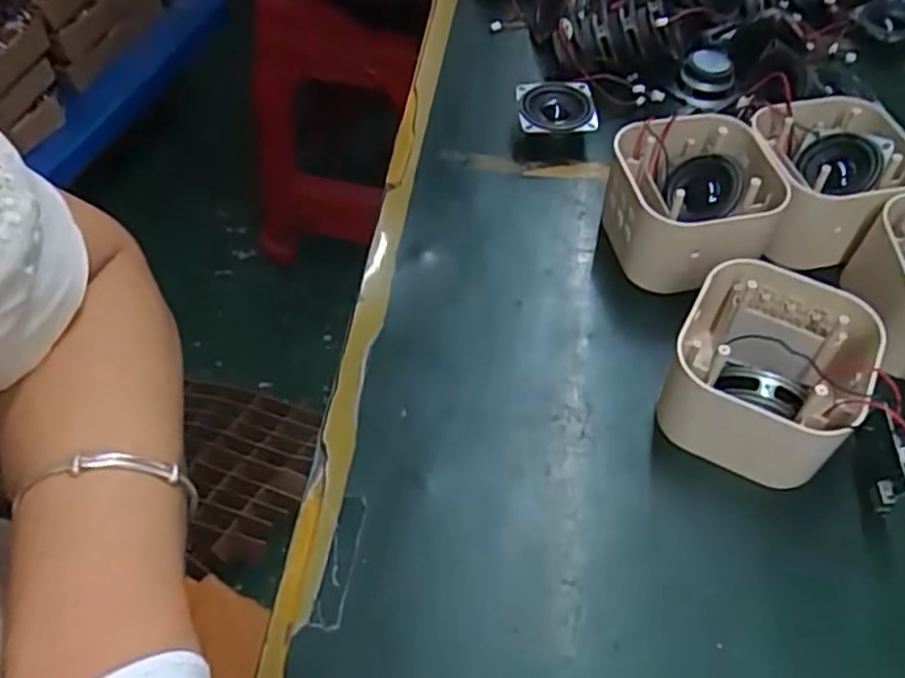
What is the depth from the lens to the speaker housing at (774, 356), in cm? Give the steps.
Edges: (810, 278), (737, 475)
Actual size parallel to the image plane ≈ 10.7 cm
Size in pixels = sqrt((810 - 737)^2 + (475 - 278)^2) = 210 px
Focal length ≈ 730 px
Distance from the camera = focal length * actual size / size in pixels = 730 * 10.7 / 210 = 37.2 cm
